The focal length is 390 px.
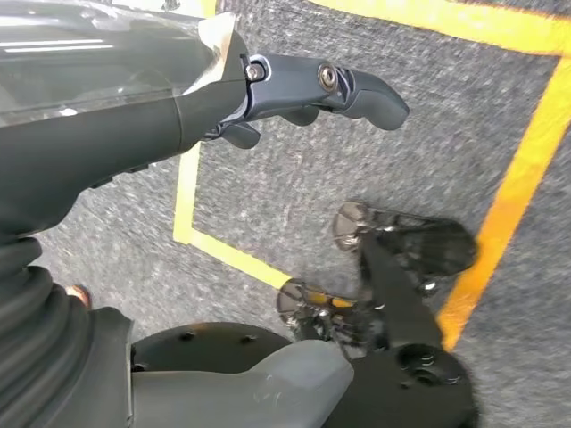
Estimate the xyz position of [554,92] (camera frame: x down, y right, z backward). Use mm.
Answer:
(-164, 361, -496)

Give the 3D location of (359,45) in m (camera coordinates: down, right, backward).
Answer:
(-0.257, 0.112, -0.581)

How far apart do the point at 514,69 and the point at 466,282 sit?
0.332 metres

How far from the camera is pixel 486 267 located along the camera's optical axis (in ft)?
1.972

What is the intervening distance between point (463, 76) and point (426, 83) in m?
0.052

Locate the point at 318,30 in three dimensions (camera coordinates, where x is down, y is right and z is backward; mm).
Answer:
(-285, 53, -598)

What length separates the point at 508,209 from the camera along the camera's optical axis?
1.847 feet

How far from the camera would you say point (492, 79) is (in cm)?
52.3

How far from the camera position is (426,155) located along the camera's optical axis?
0.590 metres

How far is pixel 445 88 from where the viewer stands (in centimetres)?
55.1

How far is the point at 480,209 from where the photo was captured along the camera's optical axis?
0.582 m

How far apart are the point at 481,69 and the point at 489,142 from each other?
104 millimetres

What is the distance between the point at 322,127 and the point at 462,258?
0.307 meters

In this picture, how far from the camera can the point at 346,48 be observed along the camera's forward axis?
0.590m

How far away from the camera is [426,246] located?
0.588 meters

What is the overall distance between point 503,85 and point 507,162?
11.0 centimetres

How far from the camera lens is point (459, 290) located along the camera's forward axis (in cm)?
63.0
